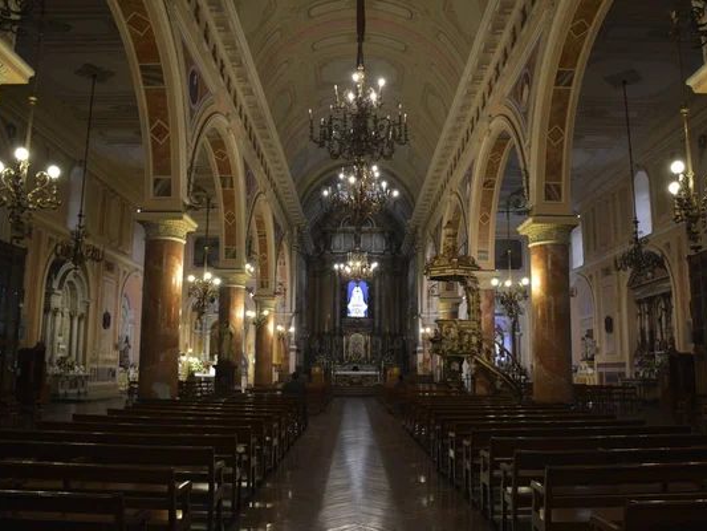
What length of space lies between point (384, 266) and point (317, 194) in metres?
7.49

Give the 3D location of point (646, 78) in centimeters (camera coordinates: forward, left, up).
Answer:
(1463, -690, 439)

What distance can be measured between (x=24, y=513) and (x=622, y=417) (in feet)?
41.1

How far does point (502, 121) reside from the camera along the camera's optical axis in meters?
13.6

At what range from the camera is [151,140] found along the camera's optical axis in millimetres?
11074

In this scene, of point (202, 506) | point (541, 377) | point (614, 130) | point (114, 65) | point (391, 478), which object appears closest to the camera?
point (202, 506)

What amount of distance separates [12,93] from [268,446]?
421 inches

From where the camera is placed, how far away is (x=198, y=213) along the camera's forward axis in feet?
90.1

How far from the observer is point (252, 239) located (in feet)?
70.3

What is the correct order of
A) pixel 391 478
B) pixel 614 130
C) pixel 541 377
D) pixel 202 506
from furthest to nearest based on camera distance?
pixel 614 130 → pixel 541 377 → pixel 391 478 → pixel 202 506

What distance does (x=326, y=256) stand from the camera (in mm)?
39203

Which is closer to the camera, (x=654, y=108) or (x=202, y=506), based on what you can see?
(x=202, y=506)

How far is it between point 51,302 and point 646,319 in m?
16.8

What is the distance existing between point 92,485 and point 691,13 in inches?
267

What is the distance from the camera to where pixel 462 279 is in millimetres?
15475

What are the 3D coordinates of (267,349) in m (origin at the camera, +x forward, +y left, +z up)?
(22.78, 3.11, -3.05)

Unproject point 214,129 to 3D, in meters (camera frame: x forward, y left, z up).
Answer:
(14.09, 3.11, 3.04)

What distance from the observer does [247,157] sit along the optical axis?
1713 cm

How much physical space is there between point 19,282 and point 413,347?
22489 mm

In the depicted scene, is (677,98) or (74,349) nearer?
(677,98)

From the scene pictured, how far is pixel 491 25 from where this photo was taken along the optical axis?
41.9 feet

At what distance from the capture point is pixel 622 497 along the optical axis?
362 centimetres
